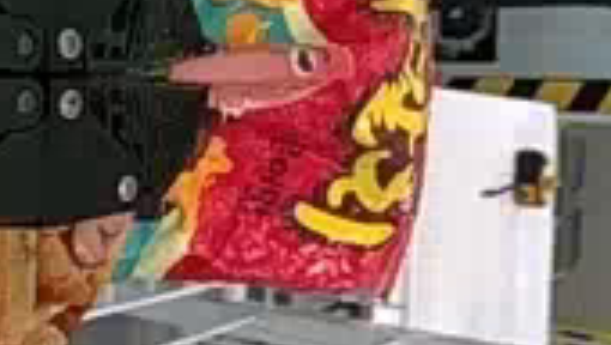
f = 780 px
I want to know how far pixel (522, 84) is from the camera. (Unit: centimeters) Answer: 195.1
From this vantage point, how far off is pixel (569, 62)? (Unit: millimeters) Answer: 1872
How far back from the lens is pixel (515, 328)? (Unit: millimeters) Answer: 1110
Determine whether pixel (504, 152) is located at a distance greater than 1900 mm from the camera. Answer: no
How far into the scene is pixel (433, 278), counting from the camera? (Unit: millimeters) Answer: 942
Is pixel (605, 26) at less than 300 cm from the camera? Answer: yes
